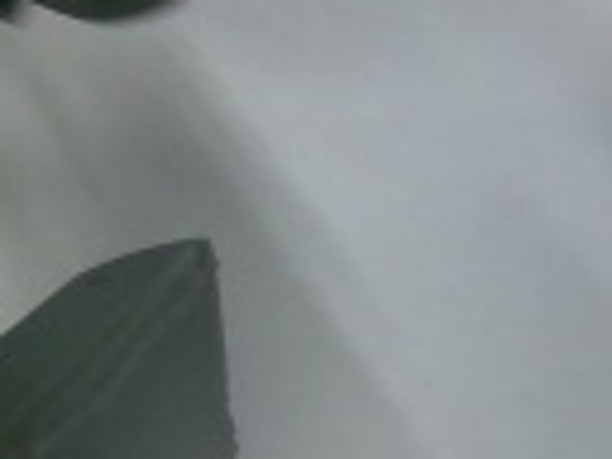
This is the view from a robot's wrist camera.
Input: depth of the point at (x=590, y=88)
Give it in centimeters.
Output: Its depth is about 19.3 centimeters.
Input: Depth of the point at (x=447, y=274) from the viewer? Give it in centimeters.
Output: Looks like 18.0 centimeters.
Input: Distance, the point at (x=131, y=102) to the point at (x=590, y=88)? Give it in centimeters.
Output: Straight line: 9.0 centimeters.
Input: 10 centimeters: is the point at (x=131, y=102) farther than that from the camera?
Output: Yes.
